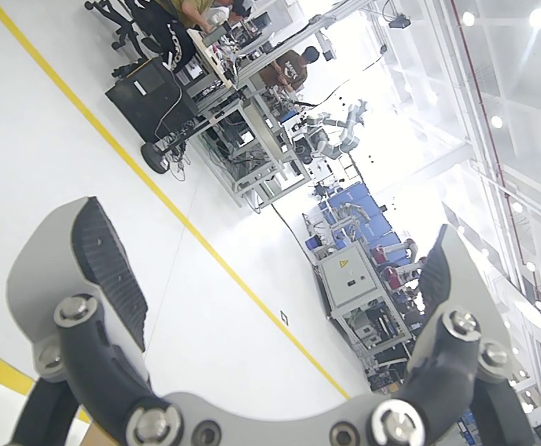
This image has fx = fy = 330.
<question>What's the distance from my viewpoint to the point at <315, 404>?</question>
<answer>2.83m</answer>
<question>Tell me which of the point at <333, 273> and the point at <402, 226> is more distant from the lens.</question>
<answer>The point at <402, 226></answer>
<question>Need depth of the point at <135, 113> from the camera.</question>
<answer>2.36m</answer>
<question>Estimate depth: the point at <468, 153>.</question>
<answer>6.28m</answer>
